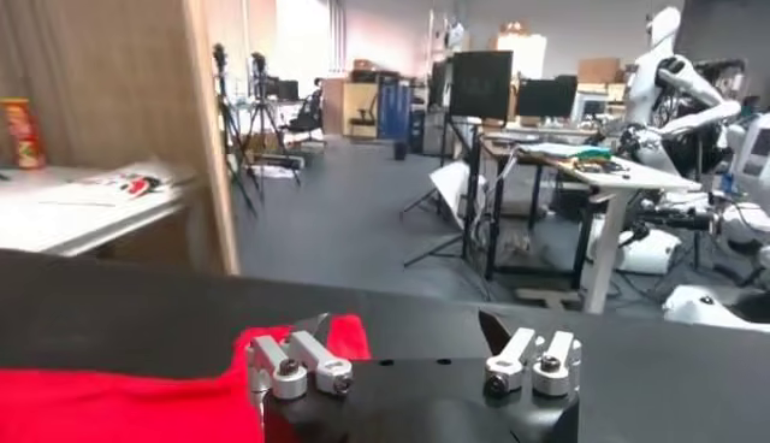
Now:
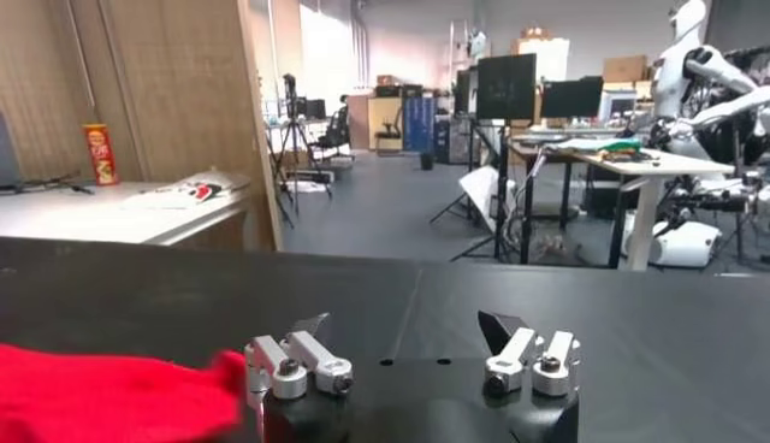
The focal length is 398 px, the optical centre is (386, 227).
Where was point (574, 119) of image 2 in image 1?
[547, 119]
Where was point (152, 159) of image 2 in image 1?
[86, 140]
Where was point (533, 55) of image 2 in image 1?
[510, 53]
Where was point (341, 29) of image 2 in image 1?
[318, 8]
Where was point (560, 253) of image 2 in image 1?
[526, 254]
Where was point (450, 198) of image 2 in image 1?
[420, 191]
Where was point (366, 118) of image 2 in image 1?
[340, 103]
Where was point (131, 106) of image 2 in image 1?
[62, 80]
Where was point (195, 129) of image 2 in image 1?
[138, 111]
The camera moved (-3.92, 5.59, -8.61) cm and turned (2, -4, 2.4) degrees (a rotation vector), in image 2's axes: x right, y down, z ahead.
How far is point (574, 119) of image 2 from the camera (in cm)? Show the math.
Match in image 1: (547, 119)
Lens distortion: small
Without the rotation = (547, 119) rotated by (-2, 4, -2.4) degrees = (574, 123)
Parallax in y = 123 - 119 = 4 px, too small to triangulate
Estimated depth ≈ 366.6 cm
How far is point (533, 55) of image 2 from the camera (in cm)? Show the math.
Match in image 1: (510, 53)
Lens distortion: small
Without the rotation = (510, 53) rotated by (-2, 4, -2.4) degrees = (532, 60)
Parallax in y = 60 - 55 = 5 px, too small to triangulate
Estimated depth ≈ 194.3 cm
